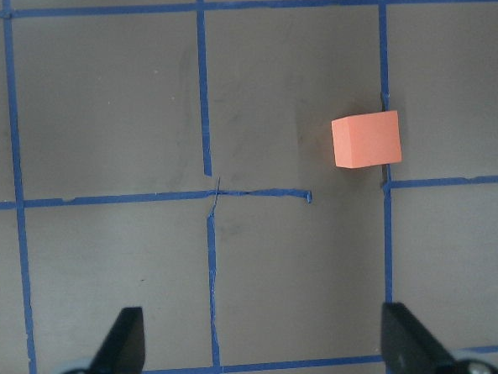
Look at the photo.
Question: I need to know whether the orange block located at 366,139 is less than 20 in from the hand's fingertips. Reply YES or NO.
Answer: YES.

